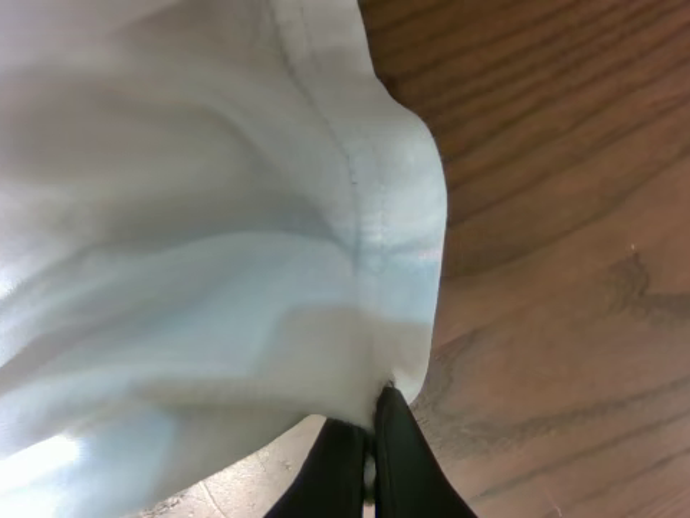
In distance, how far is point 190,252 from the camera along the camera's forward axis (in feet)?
0.358

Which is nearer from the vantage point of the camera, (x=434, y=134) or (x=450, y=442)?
(x=434, y=134)

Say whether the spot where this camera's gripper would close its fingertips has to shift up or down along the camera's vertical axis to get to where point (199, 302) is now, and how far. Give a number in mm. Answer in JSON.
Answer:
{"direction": "up", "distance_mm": 24}

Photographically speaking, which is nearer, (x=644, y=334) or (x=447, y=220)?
(x=447, y=220)

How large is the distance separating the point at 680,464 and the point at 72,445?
193 mm

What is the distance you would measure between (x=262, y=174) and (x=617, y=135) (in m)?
0.096

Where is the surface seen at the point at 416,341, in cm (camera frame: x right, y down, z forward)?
(1.9, 2.2, 12.3)

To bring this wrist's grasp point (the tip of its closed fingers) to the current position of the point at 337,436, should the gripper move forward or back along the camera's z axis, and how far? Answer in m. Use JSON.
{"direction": "back", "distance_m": 0.022}

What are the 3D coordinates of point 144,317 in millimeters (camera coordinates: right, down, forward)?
(-46, 13, 109)

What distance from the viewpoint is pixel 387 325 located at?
0.120 meters

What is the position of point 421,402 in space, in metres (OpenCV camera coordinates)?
(0.022, 0.040, 0.129)

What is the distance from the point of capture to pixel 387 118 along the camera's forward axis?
10.8cm

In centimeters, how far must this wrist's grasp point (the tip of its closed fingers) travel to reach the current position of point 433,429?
4.5

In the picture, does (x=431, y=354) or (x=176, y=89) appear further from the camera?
(x=431, y=354)

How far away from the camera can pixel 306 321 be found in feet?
0.375

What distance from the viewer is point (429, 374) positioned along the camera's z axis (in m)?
0.127

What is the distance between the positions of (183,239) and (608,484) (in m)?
0.157

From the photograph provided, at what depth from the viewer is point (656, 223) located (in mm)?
133

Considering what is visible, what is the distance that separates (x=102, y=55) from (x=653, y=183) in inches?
5.68

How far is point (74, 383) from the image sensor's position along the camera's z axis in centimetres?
10.9

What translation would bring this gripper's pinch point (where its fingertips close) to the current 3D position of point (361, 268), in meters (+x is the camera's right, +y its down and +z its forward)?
(0.000, -0.032, 0.022)

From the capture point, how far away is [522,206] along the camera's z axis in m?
0.122

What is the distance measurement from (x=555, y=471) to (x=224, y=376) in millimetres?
110

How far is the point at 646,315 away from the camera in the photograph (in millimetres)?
141

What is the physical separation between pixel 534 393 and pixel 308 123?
0.101 metres
